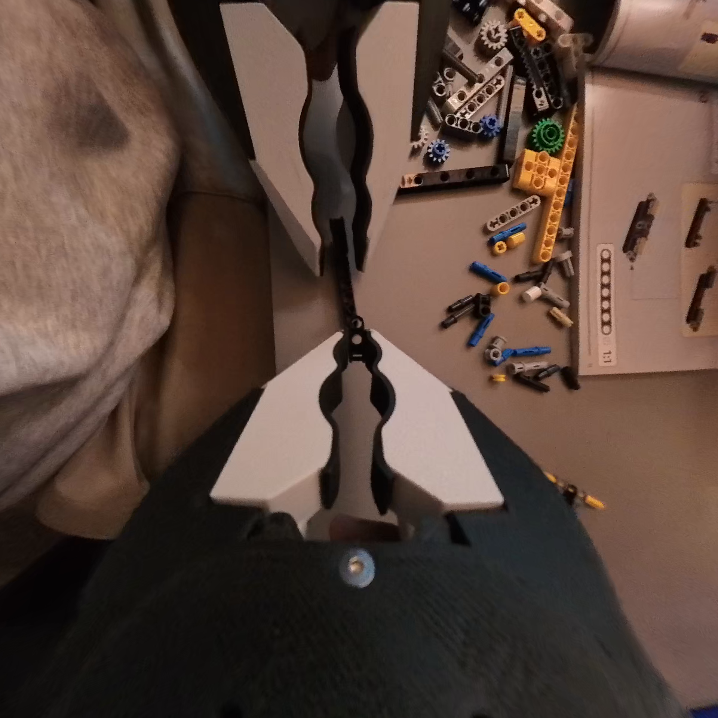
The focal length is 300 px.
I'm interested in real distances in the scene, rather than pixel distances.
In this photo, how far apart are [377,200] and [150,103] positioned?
138 mm

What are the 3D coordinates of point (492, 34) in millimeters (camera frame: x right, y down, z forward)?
(80, -196, 182)

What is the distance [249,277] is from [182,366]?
0.251 ft

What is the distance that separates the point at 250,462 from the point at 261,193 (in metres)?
0.174

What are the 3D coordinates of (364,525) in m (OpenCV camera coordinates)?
(0.004, 0.104, 0.188)

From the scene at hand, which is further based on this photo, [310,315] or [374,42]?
[310,315]

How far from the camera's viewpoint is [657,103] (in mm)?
194

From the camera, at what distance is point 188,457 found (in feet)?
0.238

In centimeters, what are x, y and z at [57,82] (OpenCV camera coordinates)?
(-12.0, -11.0, 11.9)

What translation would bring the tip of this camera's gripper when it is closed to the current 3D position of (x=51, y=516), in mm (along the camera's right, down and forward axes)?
(-189, 111, 32)

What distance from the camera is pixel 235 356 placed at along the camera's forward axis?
0.204m

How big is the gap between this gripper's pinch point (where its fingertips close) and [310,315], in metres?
0.043

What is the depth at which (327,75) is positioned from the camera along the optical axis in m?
0.149

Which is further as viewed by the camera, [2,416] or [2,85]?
[2,416]

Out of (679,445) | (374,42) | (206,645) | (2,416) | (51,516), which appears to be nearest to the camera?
(206,645)

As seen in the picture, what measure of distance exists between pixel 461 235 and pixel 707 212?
0.173 meters

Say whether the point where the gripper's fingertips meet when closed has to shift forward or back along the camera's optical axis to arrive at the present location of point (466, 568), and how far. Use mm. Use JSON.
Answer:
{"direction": "back", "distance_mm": 103}

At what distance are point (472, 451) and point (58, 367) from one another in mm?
164

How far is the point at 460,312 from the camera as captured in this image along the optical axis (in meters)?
0.187

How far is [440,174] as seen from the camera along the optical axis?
181mm

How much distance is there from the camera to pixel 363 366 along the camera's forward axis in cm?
18.6

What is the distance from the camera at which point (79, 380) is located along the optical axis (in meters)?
0.152

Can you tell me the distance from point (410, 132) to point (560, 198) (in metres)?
0.121

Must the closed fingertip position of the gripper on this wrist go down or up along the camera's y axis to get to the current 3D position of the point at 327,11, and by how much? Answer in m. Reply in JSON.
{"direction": "up", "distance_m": 0.121}

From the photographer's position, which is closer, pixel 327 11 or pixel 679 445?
pixel 327 11

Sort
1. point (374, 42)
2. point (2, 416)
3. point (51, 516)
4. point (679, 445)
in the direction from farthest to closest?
1. point (679, 445)
2. point (51, 516)
3. point (2, 416)
4. point (374, 42)

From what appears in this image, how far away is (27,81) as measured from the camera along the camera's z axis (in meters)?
0.113
